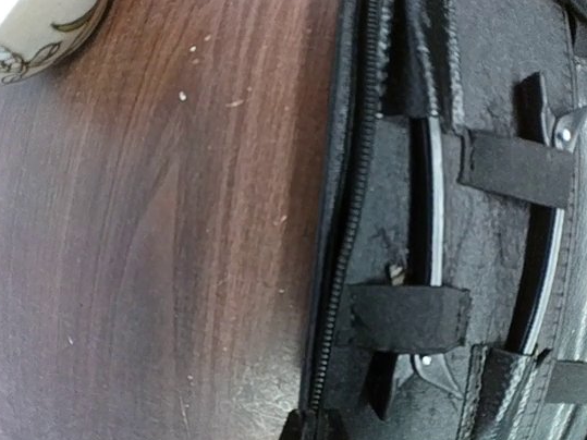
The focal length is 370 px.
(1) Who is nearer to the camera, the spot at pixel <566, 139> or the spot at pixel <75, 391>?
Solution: The spot at pixel <566, 139>.
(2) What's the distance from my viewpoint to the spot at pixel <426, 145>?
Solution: About 9.3 centimetres.
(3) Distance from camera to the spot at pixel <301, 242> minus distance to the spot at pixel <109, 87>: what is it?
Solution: About -2.0 centimetres.
